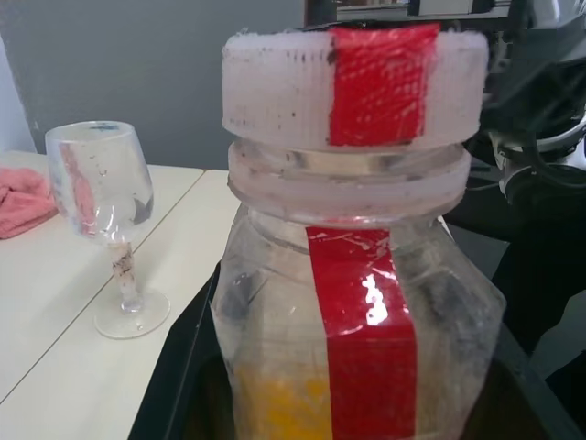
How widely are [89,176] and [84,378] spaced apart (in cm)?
15.8

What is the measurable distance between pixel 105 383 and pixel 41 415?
1.66 inches

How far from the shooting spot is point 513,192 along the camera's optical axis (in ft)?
0.98

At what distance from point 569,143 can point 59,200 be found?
35.7 centimetres

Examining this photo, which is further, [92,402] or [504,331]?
[92,402]

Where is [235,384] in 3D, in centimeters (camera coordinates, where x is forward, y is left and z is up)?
(6.1, 1.0, -2.8)

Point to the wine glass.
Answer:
[100,180]

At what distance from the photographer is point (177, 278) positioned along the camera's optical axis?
38.1 centimetres

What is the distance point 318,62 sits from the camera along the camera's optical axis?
2.17 inches

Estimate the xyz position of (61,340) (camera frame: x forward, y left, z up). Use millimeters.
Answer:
(305, 198, -102)

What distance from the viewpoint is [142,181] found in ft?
0.86

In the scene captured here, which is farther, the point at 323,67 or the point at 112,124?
the point at 112,124

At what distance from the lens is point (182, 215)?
0.50 m

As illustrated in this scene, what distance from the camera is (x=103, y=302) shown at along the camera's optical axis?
0.34 metres

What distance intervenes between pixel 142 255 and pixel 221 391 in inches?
15.24

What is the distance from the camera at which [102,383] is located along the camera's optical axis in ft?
0.89

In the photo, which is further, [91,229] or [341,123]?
[91,229]

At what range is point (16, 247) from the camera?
420 millimetres
